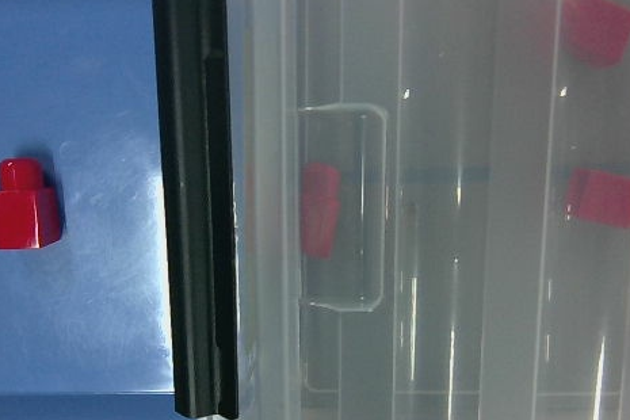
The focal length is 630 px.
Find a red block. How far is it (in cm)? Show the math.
Position in the image: (25, 214)
Edge pixels: (25, 159), (25, 248)
Apparent size = 248 - 159 = 89 px
Physical size ≈ 5.8 cm
Distance = focal length · physical size / apparent size = 630 · 5.8 / 89 = 41.1 cm
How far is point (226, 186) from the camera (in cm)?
24.2
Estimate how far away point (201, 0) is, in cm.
22.9
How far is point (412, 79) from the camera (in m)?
0.408
